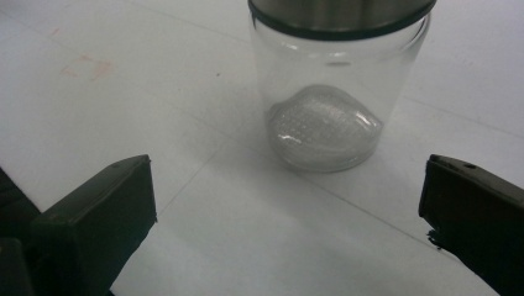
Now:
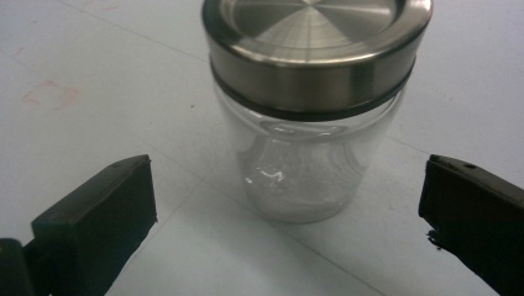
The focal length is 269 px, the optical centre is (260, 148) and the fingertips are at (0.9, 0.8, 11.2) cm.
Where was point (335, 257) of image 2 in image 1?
[358, 201]
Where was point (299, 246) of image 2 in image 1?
[324, 192]
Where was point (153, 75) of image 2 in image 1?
[180, 49]
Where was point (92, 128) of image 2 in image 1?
[125, 96]
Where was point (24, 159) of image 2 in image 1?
[64, 124]
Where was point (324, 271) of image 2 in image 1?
[348, 214]
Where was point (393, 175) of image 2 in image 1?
[413, 131]
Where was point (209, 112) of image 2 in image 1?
[234, 80]
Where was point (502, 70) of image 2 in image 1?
out of view
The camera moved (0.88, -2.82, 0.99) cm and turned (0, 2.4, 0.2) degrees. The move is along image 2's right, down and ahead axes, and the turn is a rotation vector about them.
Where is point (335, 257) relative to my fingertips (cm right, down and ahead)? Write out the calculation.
Same point in image 1: (358, 201)
Lens distortion: small
Corrected for the turn = (358, 201) rotated by (0, -2.4, -0.2) degrees = (346, 200)
Disparity in y = 200 - 257 = -57 px
Pixels from centre = 200 - 148 = 52 px
Depth = (focal length * move down - pixels from centre * move ahead) / disparity = (269 * (-2.82) - 52 * 0.99) / (-57) = (-758.58 - 51.48) / (-57) = -810.06 / (-57) = 14.2 cm
Right of the camera = (x - centre x) * depth / focal length = (335 - 260) * 14.2 / 269 = 4.0 cm
Down from the camera = (y - centre y) * depth / focal length = (257 - 148) * 14.2 / 269 = 5.8 cm
Offset = (right, down, depth) - fingertips = (4.0, 5.8, 14.2) - (0.9, 0.8, 11.2) = (3.1, 5.0, 3.0) cm
If I closed now, would that point be between the fingertips? no
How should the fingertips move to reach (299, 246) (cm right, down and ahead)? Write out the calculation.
Same point in image 1: (324, 192)
Lens distortion: small
Corrected for the turn = (324, 192) rotated by (0, -2.4, -0.2) degrees = (312, 191)
Disparity in y = 191 - 246 = -55 px
Pixels from centre = 191 - 148 = 43 px
Depth = (focal length * move down - pixels from centre * move ahead) / disparity = (269 * (-2.82) - 43 * 0.99) / (-55) = (-758.58 - 42.57) / (-55) = -801.15 / (-55) = 14.6 cm
Right of the camera = (x - centre x) * depth / focal length = (299 - 260) * 14.6 / 269 = 2.1 cm
Down from the camera = (y - centre y) * depth / focal length = (246 - 148) * 14.6 / 269 = 5.3 cm
Offset = (right, down, depth) - fingertips = (2.1, 5.3, 14.6) - (0.9, 0.8, 11.2) = (1.2, 4.5, 3.4) cm
If I closed now, would that point be between the fingertips? no
